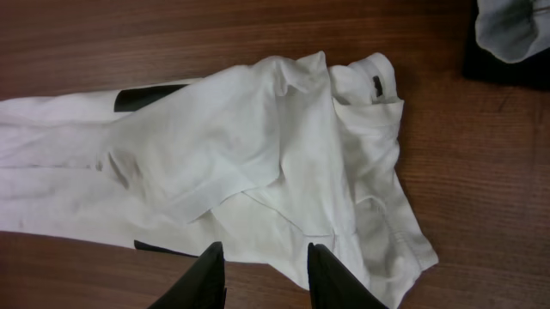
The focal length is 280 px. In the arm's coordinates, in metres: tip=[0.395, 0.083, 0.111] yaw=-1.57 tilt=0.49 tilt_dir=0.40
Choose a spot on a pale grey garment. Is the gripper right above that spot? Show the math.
Pale grey garment: pixel (512, 21)
Spot straight below the gripper: (302, 207)
Gap right in the image ~ 0.112 m
Gap up in the image ~ 0.106 m
Image right, in the arm's axes = (cos(yaw), sin(yaw)) = (cos(-1.57), sin(-1.57)) = (0.001, -1.000)
Image up, in the arm's axes = (-sin(yaw), cos(yaw)) = (1.000, 0.001)
Move = gap right * image right + gap up * image up = 0.112 * (0.001, -1.000) + 0.106 * (1.000, 0.001) = (0.106, -0.112) m
Goal = tip + move = (0.395, 0.083) + (0.106, -0.112) = (0.501, -0.029) m
Distance to move = sqrt(0.106**2 + (-0.112)**2) = 0.154 m
Lined up (within 0.02 m)? 0.154 >= 0.02, so no
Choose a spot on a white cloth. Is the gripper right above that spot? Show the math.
White cloth: pixel (247, 164)
Spot straight below the gripper: (302, 207)
Gap right in the image ~ -0.038 m
Gap up in the image ~ 0.030 m
Image right, in the arm's axes = (cos(yaw), sin(yaw)) = (cos(-1.57), sin(-1.57)) = (0.001, -1.000)
Image up, in the arm's axes = (-sin(yaw), cos(yaw)) = (1.000, 0.001)
Move = gap right * image right + gap up * image up = -0.038 * (0.001, -1.000) + 0.030 * (1.000, 0.001) = (0.030, 0.038) m
Goal = tip + move = (0.395, 0.083) + (0.030, 0.038) = (0.425, 0.121) m
Distance to move = sqrt(0.030**2 + 0.038**2) = 0.048 m
Lined up (within 0.02 m)? 0.048 >= 0.02, so no
